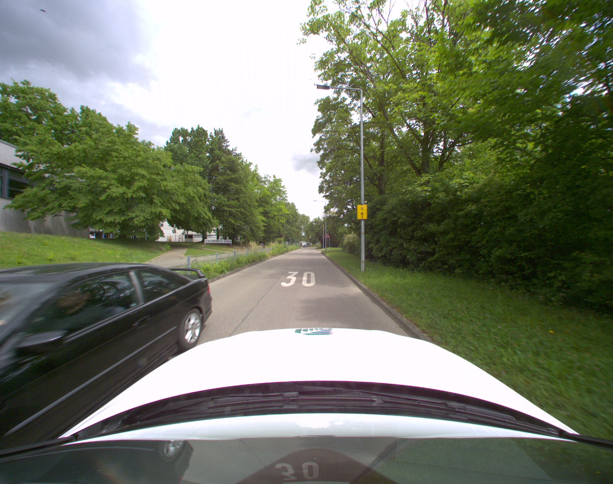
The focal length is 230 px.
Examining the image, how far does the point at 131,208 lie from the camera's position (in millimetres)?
19521

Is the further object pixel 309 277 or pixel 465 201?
pixel 309 277

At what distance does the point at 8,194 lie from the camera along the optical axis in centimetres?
1984

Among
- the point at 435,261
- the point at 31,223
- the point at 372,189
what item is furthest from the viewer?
the point at 31,223

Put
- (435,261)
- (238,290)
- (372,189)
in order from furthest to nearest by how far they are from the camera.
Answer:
(372,189) → (435,261) → (238,290)

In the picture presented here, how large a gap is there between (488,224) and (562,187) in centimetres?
252

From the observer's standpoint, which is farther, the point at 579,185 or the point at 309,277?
the point at 309,277

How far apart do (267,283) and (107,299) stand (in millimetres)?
5997

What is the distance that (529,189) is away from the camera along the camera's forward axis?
213 inches

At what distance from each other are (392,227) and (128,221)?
2044cm

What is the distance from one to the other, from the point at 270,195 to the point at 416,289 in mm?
48414

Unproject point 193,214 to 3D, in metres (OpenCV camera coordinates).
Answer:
(-12.44, -3.01, 25.65)

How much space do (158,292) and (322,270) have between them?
918cm

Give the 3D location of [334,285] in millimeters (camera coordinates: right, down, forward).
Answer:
(974, 1489, 7969)

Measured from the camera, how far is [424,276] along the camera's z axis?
7.52m

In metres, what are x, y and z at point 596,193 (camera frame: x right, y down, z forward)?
(4.75, -0.79, 3.69)

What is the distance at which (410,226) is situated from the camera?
9.22 meters

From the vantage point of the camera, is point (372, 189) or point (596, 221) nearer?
point (596, 221)

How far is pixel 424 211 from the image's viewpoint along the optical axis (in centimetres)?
882

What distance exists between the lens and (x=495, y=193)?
617 cm

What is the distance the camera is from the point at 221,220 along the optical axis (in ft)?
117

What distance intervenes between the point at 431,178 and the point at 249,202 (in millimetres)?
30593

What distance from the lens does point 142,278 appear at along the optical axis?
2.97 meters
